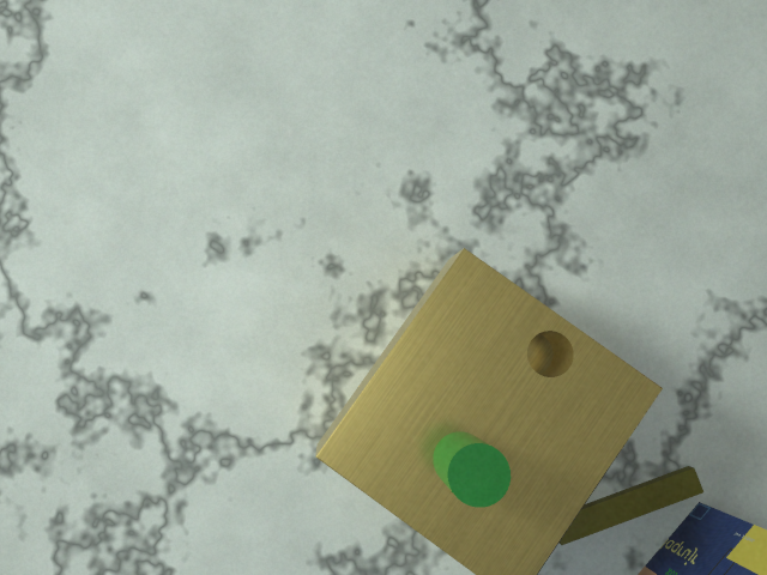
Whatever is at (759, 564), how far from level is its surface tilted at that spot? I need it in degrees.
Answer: 90°
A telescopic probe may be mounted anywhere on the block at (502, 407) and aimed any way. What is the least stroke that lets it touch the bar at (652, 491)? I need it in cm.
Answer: 0.5 cm
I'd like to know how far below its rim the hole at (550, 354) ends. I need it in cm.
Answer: 2.5 cm
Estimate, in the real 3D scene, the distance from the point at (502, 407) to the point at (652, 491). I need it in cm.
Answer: 8.5 cm
